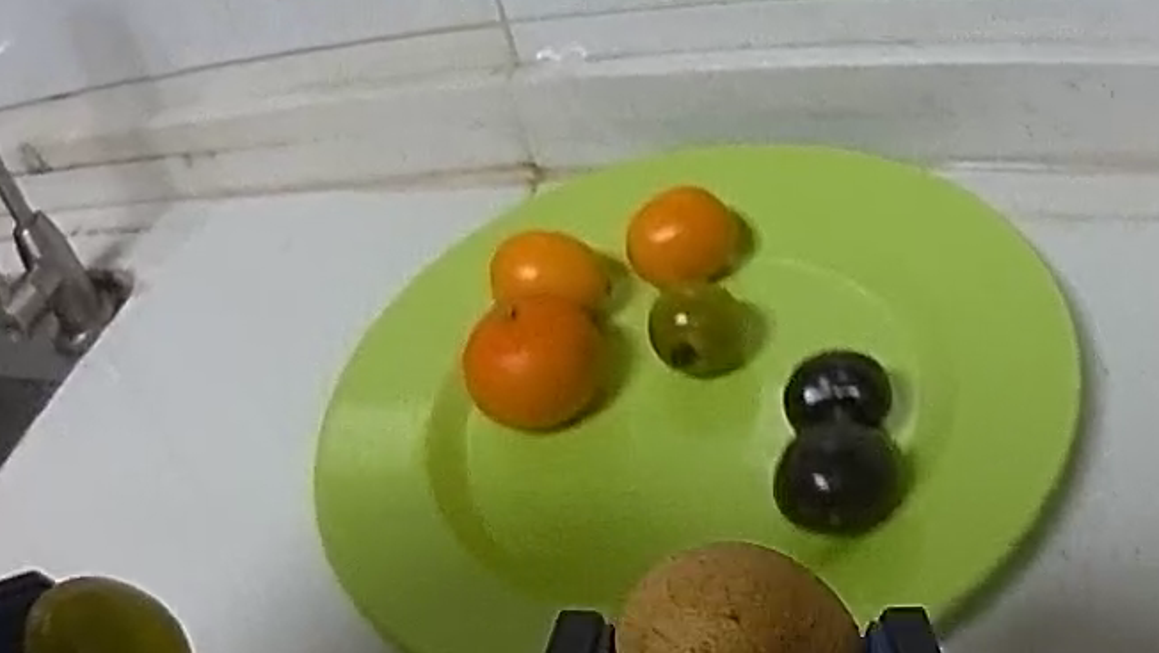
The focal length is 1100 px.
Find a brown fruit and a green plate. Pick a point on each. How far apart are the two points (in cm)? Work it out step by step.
Brown fruit: at (738, 652), depth ≈ 10.7 cm
Green plate: at (461, 532), depth ≈ 28.7 cm
Gap in the image plane ≈ 7.8 cm
Depth gap = 28.7 − 10.7 = 18.0 cm
Total distance = √(gap in the image plane² + depth gap²) = √(7.8² + 18.0²) = 19.6 cm
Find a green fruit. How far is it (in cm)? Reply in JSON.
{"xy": [699, 331], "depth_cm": 30.8}
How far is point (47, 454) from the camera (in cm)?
36.1
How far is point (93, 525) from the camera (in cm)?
32.5
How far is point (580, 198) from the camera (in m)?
0.38
